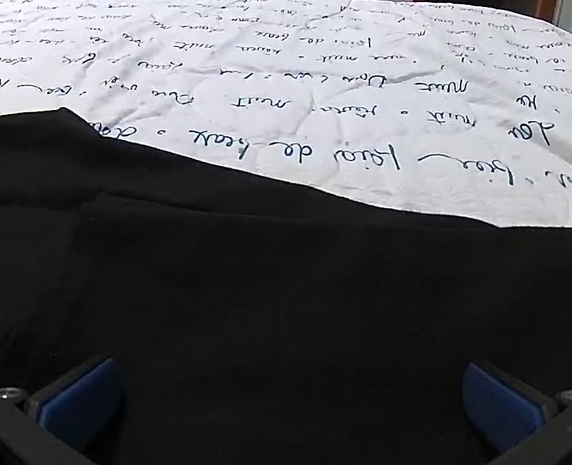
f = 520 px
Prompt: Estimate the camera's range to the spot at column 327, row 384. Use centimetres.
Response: about 14.0 centimetres

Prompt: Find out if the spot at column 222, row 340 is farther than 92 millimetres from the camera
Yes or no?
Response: yes

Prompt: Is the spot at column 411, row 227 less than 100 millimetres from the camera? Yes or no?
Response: no

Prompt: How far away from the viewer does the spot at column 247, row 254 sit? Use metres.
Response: about 0.180 metres

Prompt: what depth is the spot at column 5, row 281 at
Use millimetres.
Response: about 168 millimetres

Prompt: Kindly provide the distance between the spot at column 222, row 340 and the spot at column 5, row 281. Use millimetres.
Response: about 85 millimetres

